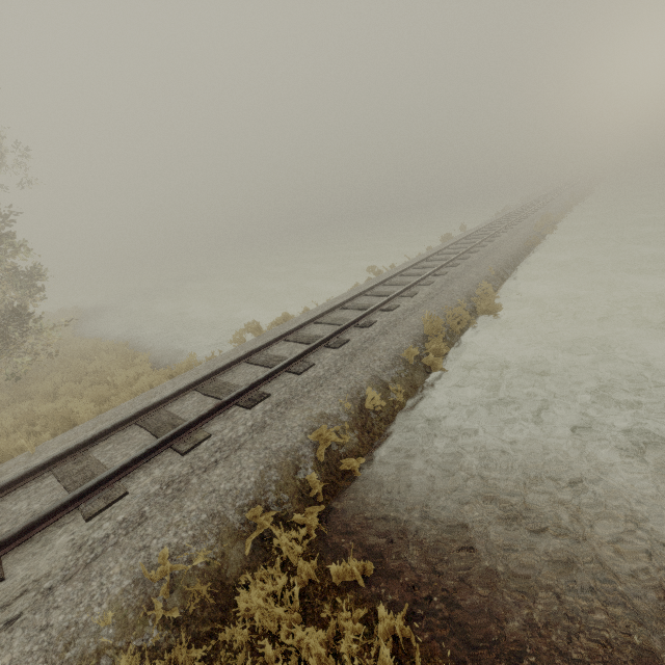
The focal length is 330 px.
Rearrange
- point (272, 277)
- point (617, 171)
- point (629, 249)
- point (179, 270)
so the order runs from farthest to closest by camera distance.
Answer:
point (617, 171) > point (179, 270) > point (272, 277) > point (629, 249)

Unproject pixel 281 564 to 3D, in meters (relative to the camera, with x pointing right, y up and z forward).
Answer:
(-0.64, -2.91, 4.17)

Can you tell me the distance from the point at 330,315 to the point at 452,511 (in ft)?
24.4

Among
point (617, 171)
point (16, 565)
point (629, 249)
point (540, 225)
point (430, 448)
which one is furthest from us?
point (617, 171)

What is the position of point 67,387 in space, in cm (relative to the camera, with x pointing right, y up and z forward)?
(-780, -160, 977)

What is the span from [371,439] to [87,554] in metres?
4.26

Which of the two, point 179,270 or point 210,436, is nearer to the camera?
point 210,436

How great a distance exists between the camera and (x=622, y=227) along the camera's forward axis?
21.7 meters

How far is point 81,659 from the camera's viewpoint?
3.19 meters

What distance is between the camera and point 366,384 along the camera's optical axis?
6.94 m

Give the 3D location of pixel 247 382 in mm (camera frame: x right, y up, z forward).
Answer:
(-1916, -1140, 7523)

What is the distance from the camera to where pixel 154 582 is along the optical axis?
3730mm

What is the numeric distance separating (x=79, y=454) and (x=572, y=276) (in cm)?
1754

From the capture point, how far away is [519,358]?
324 inches

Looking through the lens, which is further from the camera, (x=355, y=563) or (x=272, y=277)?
(x=272, y=277)

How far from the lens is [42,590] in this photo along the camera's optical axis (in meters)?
3.78

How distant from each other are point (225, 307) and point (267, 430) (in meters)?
14.7

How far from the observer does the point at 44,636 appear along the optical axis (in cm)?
336

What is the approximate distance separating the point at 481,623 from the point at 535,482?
2.16m

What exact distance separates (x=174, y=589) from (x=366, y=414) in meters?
3.79

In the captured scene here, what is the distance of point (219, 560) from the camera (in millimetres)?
4039

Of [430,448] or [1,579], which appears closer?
[1,579]
